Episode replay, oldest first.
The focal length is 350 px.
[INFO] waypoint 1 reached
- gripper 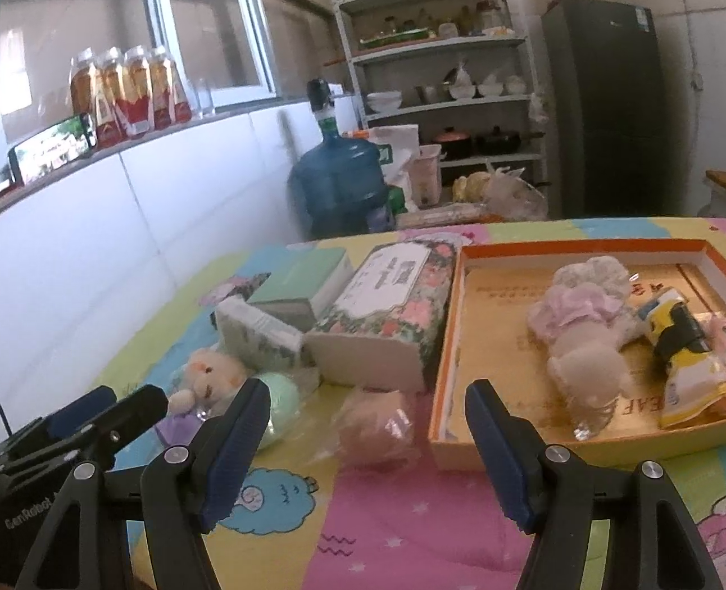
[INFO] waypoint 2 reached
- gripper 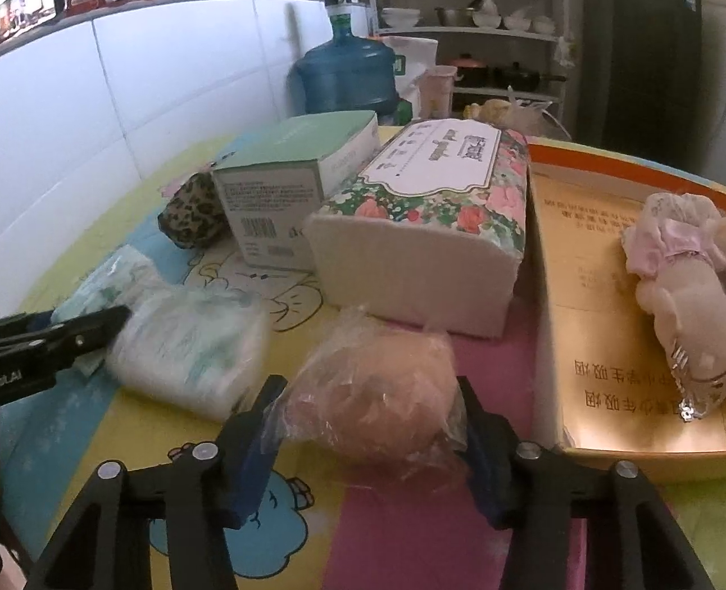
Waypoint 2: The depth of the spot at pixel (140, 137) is 383 mm.
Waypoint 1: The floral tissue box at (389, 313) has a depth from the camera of 229 mm.
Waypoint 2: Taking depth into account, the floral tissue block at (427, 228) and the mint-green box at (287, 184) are 74 mm apart.
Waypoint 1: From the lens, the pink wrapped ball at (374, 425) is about 178 mm away.
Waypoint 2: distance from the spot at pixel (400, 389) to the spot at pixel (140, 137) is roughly 506 mm
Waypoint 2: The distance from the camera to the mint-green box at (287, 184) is 152 mm.
